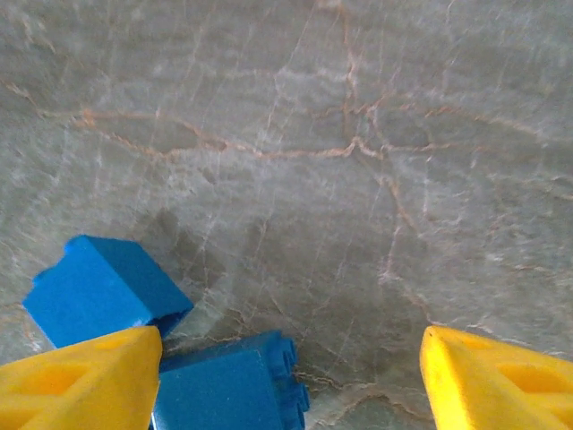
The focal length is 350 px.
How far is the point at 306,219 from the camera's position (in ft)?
0.459

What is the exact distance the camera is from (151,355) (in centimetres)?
8.7

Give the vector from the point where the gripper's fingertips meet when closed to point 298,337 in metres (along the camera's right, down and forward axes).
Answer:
(0.003, 0.012, 0.040)

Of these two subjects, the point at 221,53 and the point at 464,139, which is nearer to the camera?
the point at 464,139

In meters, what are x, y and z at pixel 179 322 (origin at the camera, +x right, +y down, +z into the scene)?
(-0.044, 0.044, 0.138)

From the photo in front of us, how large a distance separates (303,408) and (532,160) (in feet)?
0.403

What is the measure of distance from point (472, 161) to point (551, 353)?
0.239ft

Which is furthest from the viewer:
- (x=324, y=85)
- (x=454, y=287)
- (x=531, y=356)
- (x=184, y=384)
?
(x=324, y=85)

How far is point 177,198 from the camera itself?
0.489ft

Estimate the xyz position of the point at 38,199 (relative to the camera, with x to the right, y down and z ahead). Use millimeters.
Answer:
(-116, -6, 159)

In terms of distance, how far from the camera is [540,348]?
0.396ft

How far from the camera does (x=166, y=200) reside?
150 millimetres

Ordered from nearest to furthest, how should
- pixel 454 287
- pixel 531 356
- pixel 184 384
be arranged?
pixel 531 356 → pixel 184 384 → pixel 454 287

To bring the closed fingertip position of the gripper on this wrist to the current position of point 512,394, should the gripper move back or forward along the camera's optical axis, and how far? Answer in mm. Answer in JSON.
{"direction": "back", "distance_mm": 34}

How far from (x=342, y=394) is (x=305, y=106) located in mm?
114

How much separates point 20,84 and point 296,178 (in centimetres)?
14.7

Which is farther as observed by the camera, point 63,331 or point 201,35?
point 201,35

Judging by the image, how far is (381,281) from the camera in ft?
0.433

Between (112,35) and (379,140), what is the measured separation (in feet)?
0.449

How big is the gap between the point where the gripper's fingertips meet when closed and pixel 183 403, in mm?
41

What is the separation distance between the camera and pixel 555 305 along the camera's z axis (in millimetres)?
122

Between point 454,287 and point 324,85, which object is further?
point 324,85

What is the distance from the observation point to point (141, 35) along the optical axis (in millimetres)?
165

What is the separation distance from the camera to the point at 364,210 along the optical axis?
0.137 m

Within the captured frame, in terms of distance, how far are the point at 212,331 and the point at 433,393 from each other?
8.4 cm

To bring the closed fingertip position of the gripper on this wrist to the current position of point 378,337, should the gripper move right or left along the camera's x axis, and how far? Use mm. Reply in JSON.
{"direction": "right", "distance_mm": 32}

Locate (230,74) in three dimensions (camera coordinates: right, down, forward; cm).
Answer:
(-2.7, -6.1, 15.5)
